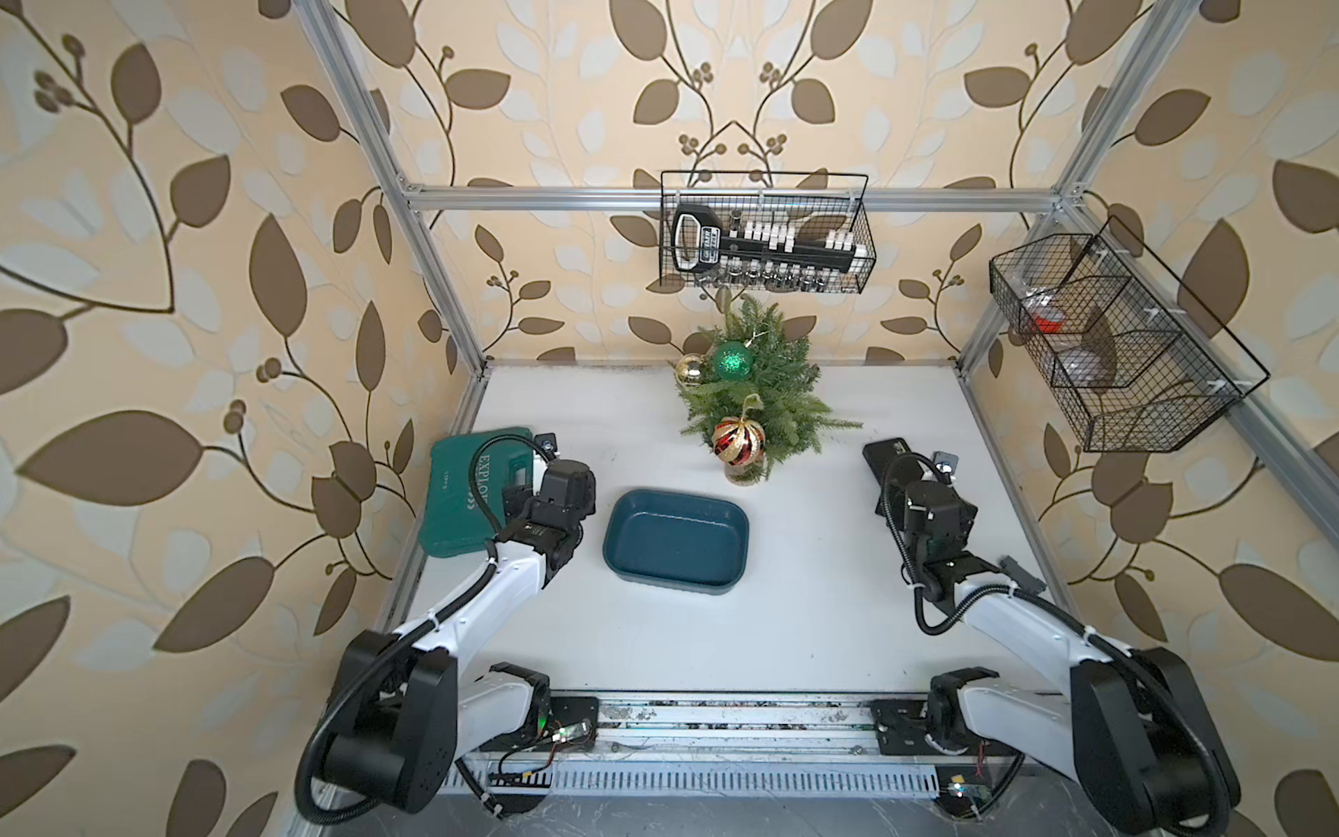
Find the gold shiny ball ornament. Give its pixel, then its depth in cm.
(691, 370), 79.9 cm
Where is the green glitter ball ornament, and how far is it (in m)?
(734, 360), 0.718 m
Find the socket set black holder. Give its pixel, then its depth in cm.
(699, 243), 86.8 cm
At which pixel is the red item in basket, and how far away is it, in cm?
(1047, 319), 82.7 cm
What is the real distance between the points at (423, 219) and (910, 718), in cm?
119.8
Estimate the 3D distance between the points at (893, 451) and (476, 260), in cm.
94.1
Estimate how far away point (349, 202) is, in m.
0.829
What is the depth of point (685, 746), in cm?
74.2
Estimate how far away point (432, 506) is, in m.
1.000
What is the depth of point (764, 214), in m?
0.945
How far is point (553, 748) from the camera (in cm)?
72.8
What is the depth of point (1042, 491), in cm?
101.9
